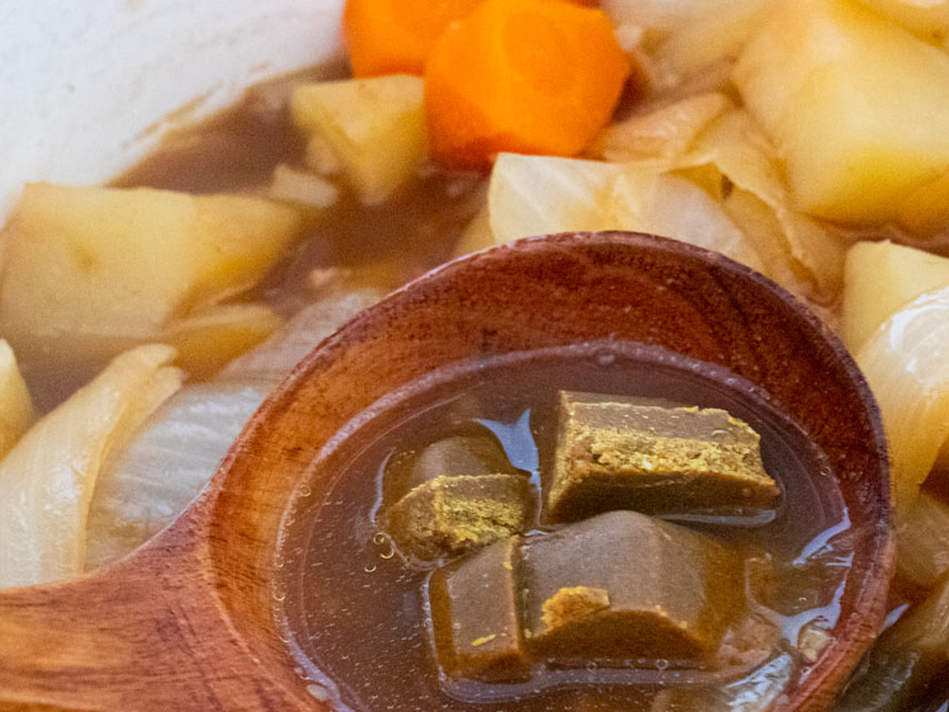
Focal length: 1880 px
sensor-to-point at (x=407, y=622) distance (meters) ... 0.245
true distance the diced potato cube seen at (x=128, y=259) to the curry roux block seen at (x=650, y=458) (meters) ... 0.095
the diced potato cube seen at (x=128, y=259) vs the curry roux block seen at (x=650, y=458) nearer ... curry roux block
Euclidean the point at (x=74, y=278)–the point at (x=407, y=622) (meters) ... 0.086
farther object (the point at (x=557, y=588) | the point at (x=74, y=278)) ... point at (x=74, y=278)
the point at (x=307, y=405) depth from viewpoint (meters) ... 0.261
